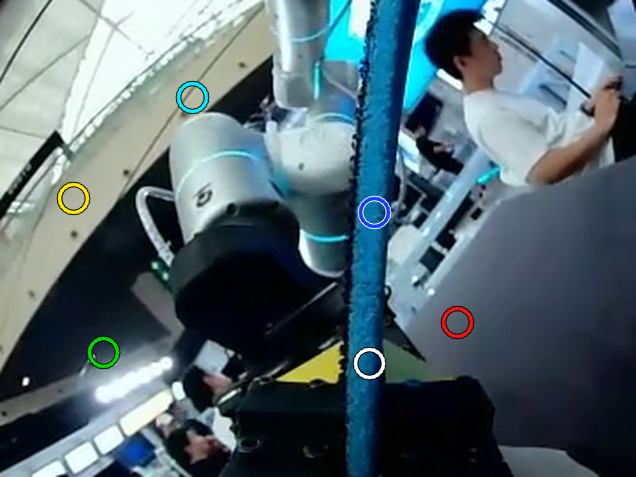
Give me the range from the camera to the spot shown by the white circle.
0.2 feet.
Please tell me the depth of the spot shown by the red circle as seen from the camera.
2.0 feet.
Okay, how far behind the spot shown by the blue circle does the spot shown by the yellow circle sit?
18.3 feet.
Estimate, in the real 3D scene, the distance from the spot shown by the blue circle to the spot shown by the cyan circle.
21.9 feet.
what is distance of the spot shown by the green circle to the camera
19.8 feet.
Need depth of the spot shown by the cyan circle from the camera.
19.3 feet.
